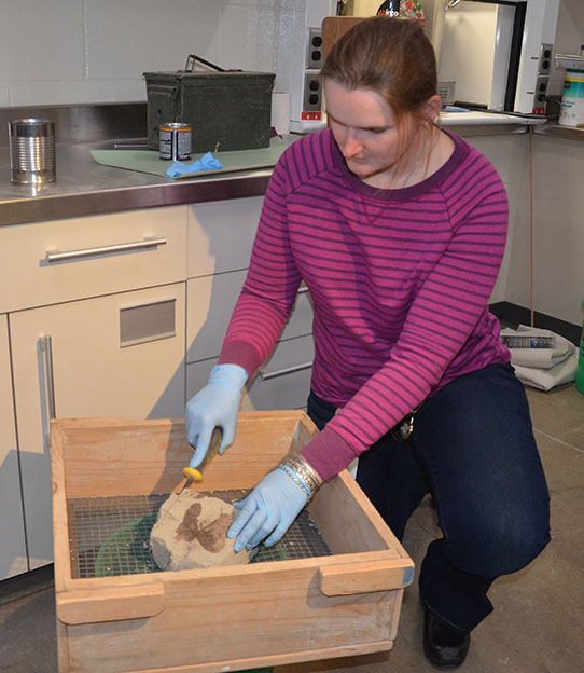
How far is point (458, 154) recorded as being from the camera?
1.31 meters

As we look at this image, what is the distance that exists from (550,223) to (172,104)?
169cm

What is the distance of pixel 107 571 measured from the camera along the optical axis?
3.64ft

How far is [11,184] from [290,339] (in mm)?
744

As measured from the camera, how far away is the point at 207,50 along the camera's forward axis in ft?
7.54

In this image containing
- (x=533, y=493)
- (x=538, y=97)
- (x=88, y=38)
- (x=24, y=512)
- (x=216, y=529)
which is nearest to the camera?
(x=216, y=529)

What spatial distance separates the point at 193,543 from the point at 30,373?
61 cm

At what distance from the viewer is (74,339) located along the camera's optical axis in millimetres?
1567

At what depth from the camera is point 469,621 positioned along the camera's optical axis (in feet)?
4.89

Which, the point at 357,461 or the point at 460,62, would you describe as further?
the point at 460,62

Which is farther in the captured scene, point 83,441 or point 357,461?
point 357,461

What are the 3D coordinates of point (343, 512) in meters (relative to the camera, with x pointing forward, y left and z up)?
(1.16, -0.07, -0.25)

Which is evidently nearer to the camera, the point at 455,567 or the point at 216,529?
the point at 216,529

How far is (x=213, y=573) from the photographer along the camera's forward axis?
3.01ft

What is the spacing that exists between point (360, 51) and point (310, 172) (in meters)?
0.28

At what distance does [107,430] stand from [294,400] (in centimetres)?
88

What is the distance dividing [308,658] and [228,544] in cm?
18

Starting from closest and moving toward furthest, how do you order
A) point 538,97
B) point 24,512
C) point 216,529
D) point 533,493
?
point 216,529 < point 533,493 < point 24,512 < point 538,97

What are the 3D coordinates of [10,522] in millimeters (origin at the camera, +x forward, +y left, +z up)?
(1604, 560, -369)

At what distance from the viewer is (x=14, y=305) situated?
57.4 inches

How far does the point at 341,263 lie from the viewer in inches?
53.4

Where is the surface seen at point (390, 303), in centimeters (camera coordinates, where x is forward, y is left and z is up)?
(133, -16, 5)

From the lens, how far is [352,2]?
247 centimetres
